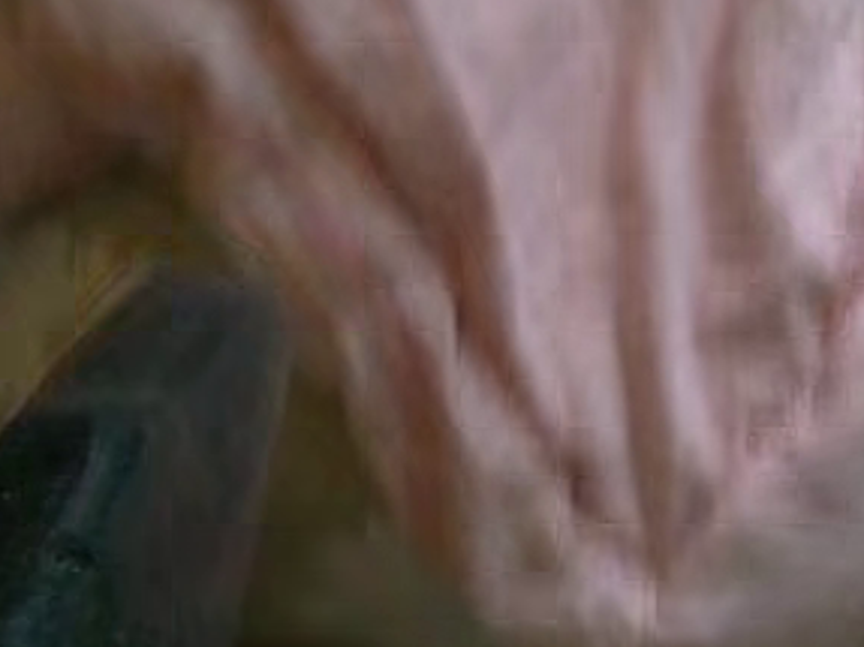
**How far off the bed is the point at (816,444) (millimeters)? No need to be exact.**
16 mm

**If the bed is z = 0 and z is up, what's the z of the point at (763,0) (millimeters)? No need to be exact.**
36 mm

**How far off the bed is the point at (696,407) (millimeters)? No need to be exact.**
15 mm

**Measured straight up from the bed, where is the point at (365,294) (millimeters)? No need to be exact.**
28 mm

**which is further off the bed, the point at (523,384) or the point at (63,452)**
the point at (63,452)

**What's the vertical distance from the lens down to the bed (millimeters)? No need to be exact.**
289 mm

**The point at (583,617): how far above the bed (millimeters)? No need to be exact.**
0 mm

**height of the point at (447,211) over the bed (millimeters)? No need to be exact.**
39 mm

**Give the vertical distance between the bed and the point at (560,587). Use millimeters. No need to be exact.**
0 mm

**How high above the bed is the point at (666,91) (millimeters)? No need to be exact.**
31 mm

